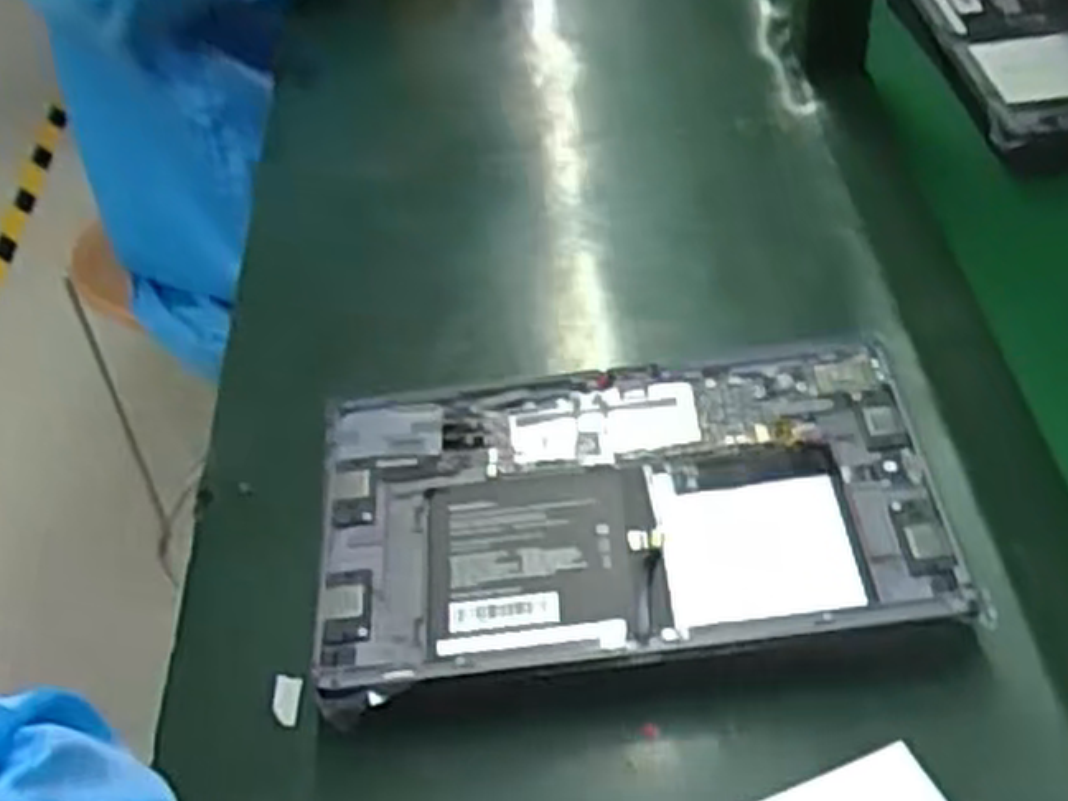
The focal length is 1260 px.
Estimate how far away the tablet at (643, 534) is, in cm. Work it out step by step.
Edge pixels: (319, 568), (929, 470)
Real span: about 26.3 cm
Span in the image = sqrt((929 - 319)^2 + (568 - 470)^2) = 618 px
Depth = focal length * real span / span in the image = 1260 * 26.3 / 618 = 53.6 cm
